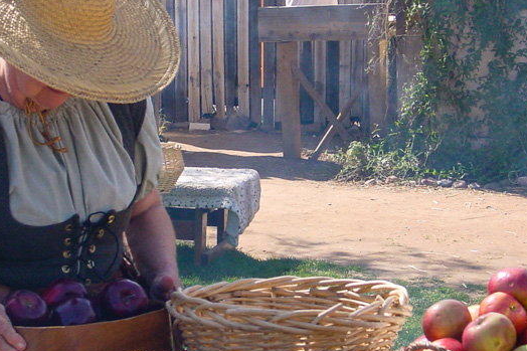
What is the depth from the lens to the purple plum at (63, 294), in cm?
201.0
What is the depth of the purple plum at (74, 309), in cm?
197.0
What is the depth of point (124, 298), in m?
2.094
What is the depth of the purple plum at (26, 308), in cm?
194.3
